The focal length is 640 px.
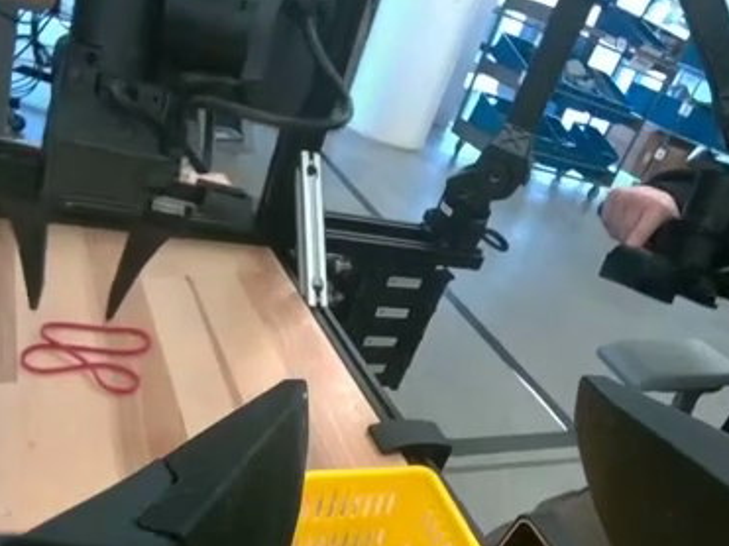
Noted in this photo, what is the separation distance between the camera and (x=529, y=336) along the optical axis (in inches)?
108.63

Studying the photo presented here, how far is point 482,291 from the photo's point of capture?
3.048 metres

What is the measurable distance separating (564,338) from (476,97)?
8.061 ft

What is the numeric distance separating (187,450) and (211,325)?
1.440ft

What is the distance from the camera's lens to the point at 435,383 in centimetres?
217.7

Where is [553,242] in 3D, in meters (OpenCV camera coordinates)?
(1.256, -0.202, 4.186)

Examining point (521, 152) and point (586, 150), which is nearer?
point (521, 152)

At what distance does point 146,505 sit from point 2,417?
0.347 meters

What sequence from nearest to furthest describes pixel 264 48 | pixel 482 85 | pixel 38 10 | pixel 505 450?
pixel 264 48 < pixel 38 10 < pixel 505 450 < pixel 482 85

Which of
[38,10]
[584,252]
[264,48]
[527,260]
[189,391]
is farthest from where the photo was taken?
[584,252]

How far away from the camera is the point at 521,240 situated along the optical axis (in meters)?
4.010

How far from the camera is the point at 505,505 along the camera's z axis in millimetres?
1724

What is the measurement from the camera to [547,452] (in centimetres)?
201.3

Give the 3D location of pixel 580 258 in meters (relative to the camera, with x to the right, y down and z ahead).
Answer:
(1.427, -0.097, 4.139)

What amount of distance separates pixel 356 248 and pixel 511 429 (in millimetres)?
1553

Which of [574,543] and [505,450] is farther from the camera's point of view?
[505,450]

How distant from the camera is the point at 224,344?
1.599 ft

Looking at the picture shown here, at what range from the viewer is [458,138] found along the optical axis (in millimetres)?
4959

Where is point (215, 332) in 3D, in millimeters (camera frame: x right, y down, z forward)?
(-115, 47, 496)

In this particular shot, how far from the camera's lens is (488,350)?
2518mm

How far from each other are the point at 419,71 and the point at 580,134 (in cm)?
161.1

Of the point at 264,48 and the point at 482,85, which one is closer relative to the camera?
the point at 264,48

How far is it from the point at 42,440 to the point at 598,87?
508.4 cm
